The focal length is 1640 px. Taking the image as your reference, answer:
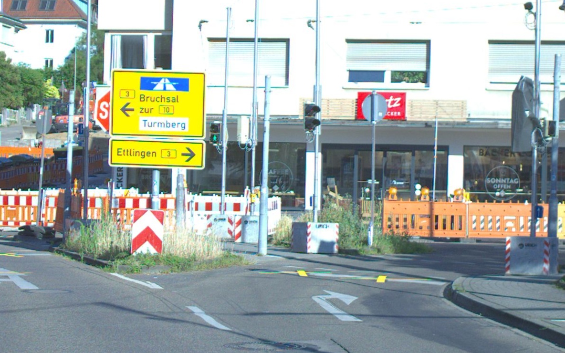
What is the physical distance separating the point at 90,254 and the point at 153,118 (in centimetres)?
282

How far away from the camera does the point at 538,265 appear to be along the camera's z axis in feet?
87.4

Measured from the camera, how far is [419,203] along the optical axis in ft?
140

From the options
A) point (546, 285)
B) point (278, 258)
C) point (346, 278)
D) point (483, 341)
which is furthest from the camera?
point (278, 258)

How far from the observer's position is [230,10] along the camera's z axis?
49653 millimetres

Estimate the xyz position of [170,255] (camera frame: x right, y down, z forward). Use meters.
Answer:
(-1.85, 1.30, 26.87)

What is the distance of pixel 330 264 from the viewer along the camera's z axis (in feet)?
95.9

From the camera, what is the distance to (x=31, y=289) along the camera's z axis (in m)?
22.0

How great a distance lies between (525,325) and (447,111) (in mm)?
29525

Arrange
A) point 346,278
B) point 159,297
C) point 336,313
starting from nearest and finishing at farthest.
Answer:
point 336,313
point 159,297
point 346,278

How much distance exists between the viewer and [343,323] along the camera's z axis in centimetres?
1784

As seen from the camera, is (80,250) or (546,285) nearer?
(546,285)

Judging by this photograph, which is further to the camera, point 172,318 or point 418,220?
point 418,220

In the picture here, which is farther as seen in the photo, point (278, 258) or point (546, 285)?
point (278, 258)

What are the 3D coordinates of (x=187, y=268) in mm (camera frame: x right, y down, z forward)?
(-1523, 1464, 26143)

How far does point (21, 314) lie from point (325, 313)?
3608 millimetres

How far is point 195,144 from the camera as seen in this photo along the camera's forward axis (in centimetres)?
2911

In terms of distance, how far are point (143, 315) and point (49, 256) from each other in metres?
12.6

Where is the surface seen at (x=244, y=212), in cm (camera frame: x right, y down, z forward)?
(-99, 94, 4245)

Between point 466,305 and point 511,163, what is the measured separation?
2962 centimetres

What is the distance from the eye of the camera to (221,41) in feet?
163

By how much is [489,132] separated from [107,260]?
2241 cm

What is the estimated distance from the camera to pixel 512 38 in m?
48.4
